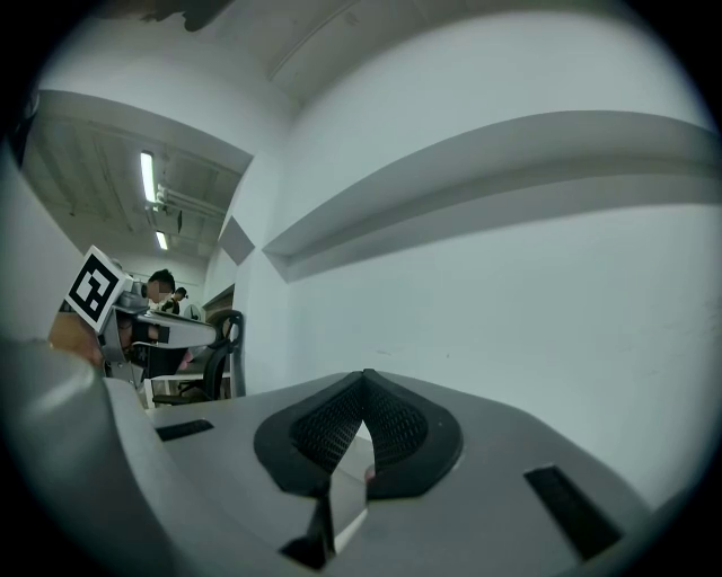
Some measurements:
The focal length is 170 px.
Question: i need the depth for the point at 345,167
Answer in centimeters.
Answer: It's about 43.9cm away.

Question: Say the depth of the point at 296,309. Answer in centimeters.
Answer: It's 75.4cm away.

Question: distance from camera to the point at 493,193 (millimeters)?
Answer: Somewhere near 332mm.

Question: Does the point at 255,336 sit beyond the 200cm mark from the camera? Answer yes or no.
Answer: No.

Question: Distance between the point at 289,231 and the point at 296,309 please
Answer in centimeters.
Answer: I get 34.8cm.

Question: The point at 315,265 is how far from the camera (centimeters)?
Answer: The camera is 71.2cm from the point at 315,265.

